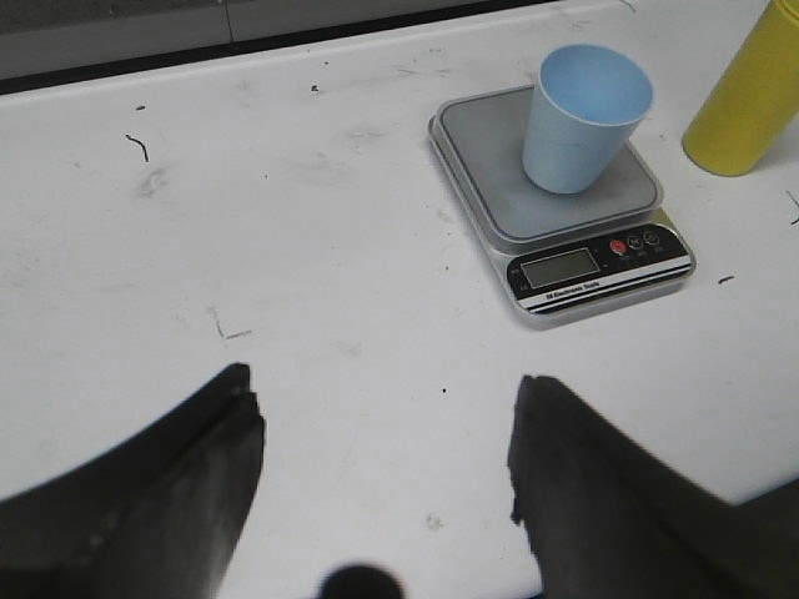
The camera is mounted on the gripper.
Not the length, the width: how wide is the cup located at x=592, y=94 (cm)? Probably around 7.0 cm.
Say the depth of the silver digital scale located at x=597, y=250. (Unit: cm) Depth: 44.7 cm.
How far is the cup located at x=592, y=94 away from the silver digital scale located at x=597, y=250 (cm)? That's roughly 11.1 cm.
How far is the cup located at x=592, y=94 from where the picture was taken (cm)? Maybe 43.6 cm.
